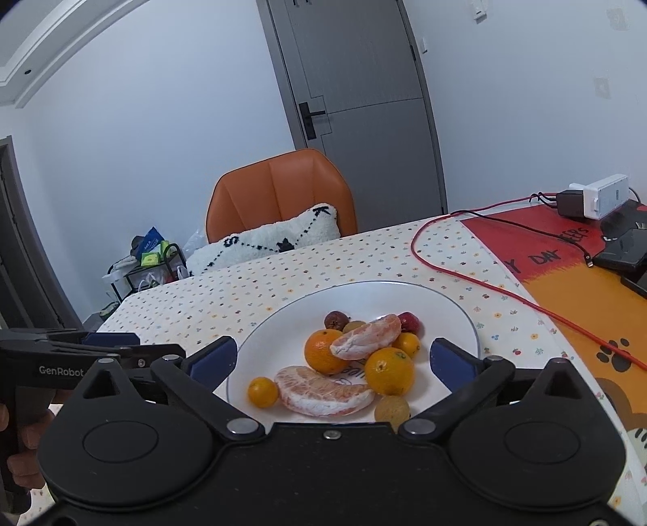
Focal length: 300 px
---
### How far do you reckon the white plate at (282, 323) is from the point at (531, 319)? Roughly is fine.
Just about 0.26 metres.

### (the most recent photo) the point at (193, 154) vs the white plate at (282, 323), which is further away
The point at (193, 154) sits farther back.

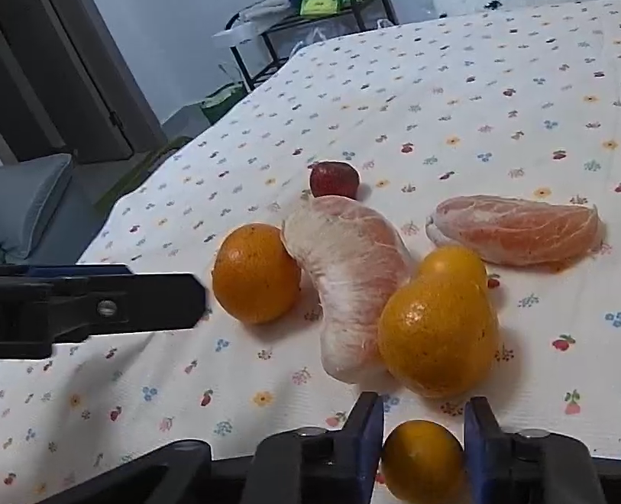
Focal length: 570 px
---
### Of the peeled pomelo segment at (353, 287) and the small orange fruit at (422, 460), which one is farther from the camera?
I'd go with the peeled pomelo segment.

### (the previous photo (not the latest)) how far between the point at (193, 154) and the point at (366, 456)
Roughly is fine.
About 2.09 metres apart.

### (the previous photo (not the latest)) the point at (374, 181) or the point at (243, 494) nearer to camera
Pretty sure it's the point at (243, 494).

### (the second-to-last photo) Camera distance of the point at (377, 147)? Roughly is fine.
About 1.79 metres.

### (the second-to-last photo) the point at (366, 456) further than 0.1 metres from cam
No.

